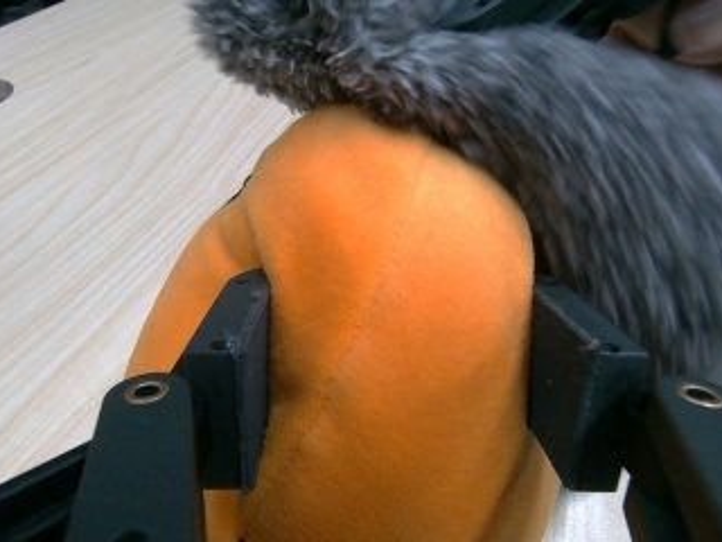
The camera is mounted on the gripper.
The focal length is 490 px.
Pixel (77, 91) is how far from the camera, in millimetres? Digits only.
354

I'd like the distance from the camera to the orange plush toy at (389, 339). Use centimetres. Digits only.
8.0

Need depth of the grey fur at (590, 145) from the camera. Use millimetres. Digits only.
99

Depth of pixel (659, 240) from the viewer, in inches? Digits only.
4.0

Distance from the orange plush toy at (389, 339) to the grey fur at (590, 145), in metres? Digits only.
0.058

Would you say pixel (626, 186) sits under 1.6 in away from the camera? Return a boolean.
False

